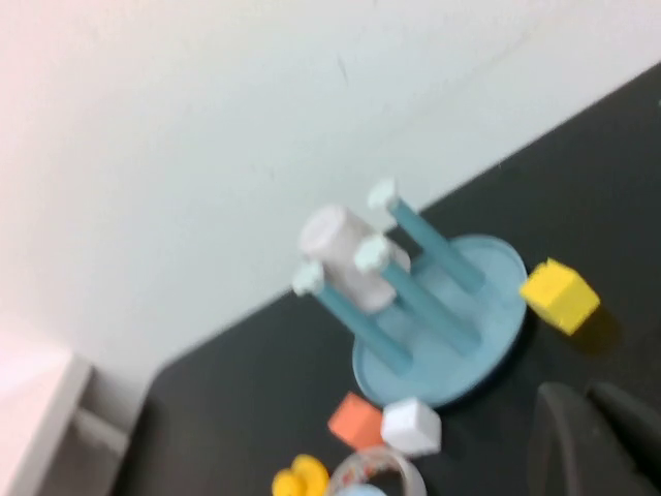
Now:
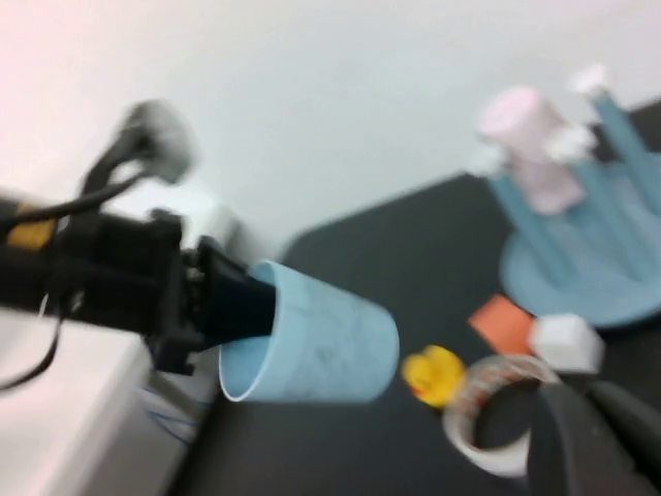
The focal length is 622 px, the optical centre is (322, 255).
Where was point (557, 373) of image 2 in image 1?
[407, 458]
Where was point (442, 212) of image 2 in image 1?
[292, 321]
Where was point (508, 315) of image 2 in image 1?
[360, 412]
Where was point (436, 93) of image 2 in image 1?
[265, 213]
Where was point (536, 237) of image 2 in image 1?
[368, 333]
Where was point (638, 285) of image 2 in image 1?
[462, 360]
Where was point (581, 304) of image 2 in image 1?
[420, 387]
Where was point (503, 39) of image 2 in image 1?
[311, 160]
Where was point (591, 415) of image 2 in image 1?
on the gripper
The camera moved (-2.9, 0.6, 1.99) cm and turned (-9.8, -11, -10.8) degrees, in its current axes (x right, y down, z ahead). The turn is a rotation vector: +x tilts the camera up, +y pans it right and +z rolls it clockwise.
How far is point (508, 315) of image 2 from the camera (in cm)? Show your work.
Same point in image 1: (360, 412)
Lens distortion: small
With the camera's turn undone = (360, 412) rotated by (9.8, 11, 10.8) degrees = (459, 321)
Shift in x = 459 - 508 = -49 px
Pixels from centre = 459 - 322 = 137 px
Depth = (focal length × move right - pixels from centre × move ahead) / shift = (622 × (-2.9) - 137 × 1.99) / (-49) = (-1803.8 - 272.63) / (-49) = -2076.43 / (-49) = 42.4 cm
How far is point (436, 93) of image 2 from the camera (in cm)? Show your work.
Same point in image 1: (265, 213)
Lens distortion: small
With the camera's turn undone = (265, 213) rotated by (9.8, 11, 10.8) degrees = (404, 105)
Shift in x = 404 - 436 = -32 px
Pixels from centre = 404 - 322 = 82 px
Depth = (focal length × move right - pixels from centre × move ahead) / shift = (622 × (-2.9) - 82 × 1.99) / (-32) = (-1803.8 - 163.18) / (-32) = -1966.98 / (-32) = 61.5 cm
